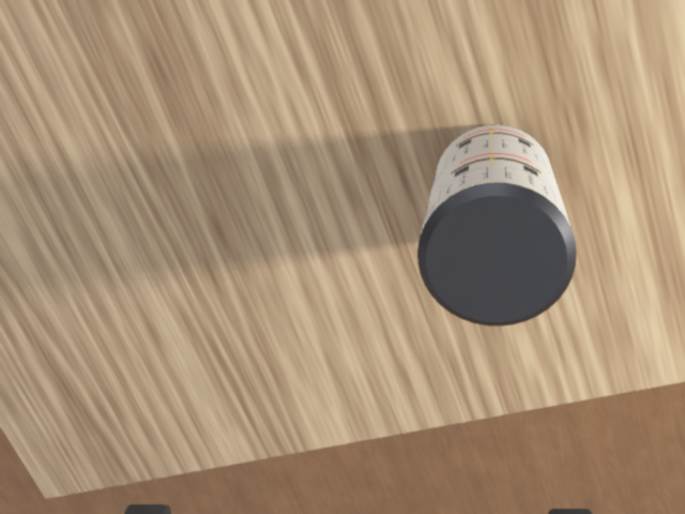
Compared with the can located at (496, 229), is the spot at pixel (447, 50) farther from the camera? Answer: Yes
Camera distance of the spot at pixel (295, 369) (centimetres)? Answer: 46.8 centimetres
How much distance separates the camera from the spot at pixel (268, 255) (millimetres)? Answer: 437 millimetres
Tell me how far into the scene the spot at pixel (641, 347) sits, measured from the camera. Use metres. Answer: 0.410 metres
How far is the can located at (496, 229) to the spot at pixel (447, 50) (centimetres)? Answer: 13.8 centimetres
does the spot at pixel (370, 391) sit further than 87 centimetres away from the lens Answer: No
